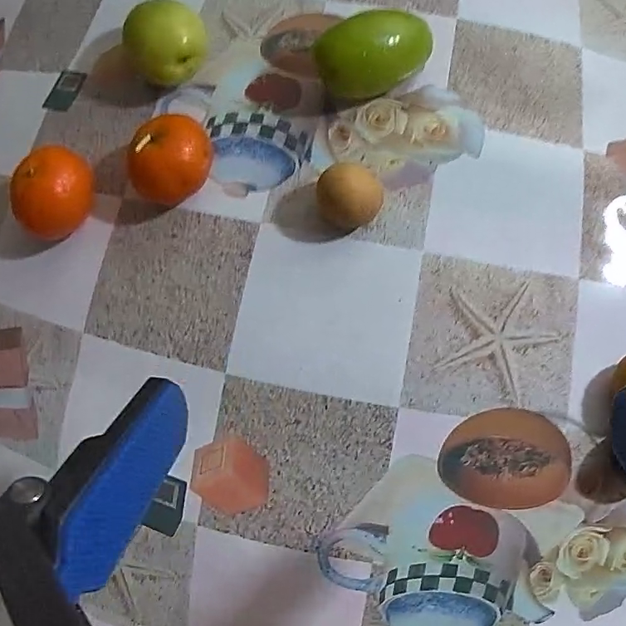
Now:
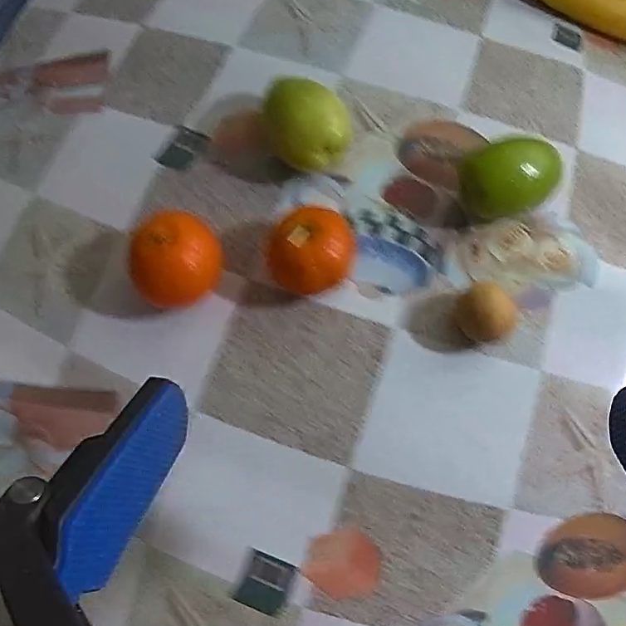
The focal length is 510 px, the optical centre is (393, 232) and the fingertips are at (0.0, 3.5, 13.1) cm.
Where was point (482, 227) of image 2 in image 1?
[351, 110]
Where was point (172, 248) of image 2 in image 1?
[42, 180]
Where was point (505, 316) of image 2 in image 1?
[366, 194]
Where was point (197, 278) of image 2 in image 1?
[67, 204]
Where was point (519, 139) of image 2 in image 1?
[373, 12]
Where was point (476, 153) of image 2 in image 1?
[327, 33]
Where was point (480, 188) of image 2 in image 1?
[329, 66]
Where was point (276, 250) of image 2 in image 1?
[131, 162]
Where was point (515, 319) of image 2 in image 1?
[383, 197]
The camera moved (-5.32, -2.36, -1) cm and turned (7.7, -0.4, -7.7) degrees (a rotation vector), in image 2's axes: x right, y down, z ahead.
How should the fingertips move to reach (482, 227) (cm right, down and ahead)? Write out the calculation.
In image 1: (351, 110)
Lens distortion: small
Corrected for the turn = (351, 110) rotated by (-7.7, 0.4, 7.7) degrees = (367, 176)
Shift in x = 367 − 482 = -115 px
Pixels from centre = 367 − 393 = -26 px
Depth = (focal length × move right − pixels from centre × move ahead) ÷ shift = (510 × (-5.32) − (-26) × (-1)) ÷ (-115) = (-2713.2 − 26) ÷ (-115) = -2739.2 ÷ (-115) = 23.8 cm
Right of the camera = (x − centre x) × depth ÷ focal length = (482 − 393) × 23.8 ÷ 510 = 4.2 cm
Down from the camera = (y − centre y) × depth ÷ focal length = (227 − 232) × 23.8 ÷ 510 = -0.2 cm
Offset = (right, down, depth) − fingertips = (4.2, -0.2, 23.8) − (0.0, 3.5, 13.1) = (4.2, -3.7, 10.7) cm
Between the fingers? no
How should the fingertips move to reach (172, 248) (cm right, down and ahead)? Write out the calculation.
In image 1: (42, 180)
Lens distortion: too large to triangulate
Estimated depth ≈ 18.2 cm
Right of the camera ≈ -8.5 cm
Down from the camera ≈ 0.6 cm
Offset = (right, down, depth) − fingertips = (-8.5, 0.6, 18.2) − (0.0, 3.5, 13.1) = (-8.5, -2.9, 5.1) cm
Between the fingers? no
